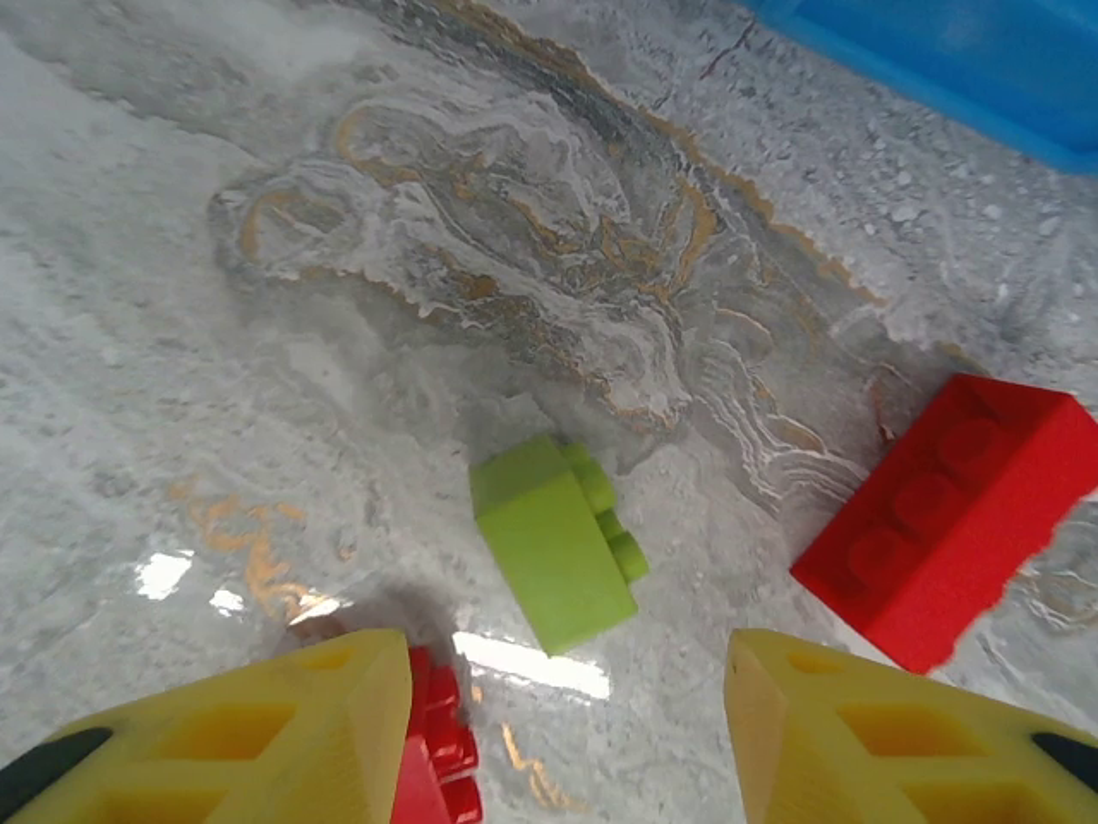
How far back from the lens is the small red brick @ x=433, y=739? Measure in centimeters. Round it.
About 13 cm from the camera.
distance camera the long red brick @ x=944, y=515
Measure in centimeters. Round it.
Close to 14 cm.
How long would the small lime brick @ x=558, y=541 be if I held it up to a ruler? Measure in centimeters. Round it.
I'd put the small lime brick @ x=558, y=541 at 4 cm.
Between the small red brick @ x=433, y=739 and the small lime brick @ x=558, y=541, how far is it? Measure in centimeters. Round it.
5 cm
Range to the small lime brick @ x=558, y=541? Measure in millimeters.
About 119 mm.
